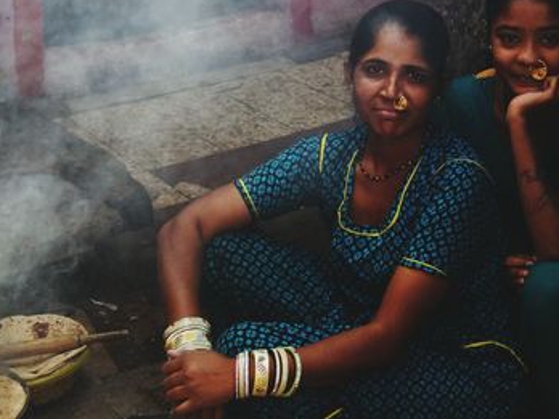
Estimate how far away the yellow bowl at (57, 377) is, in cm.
367.5
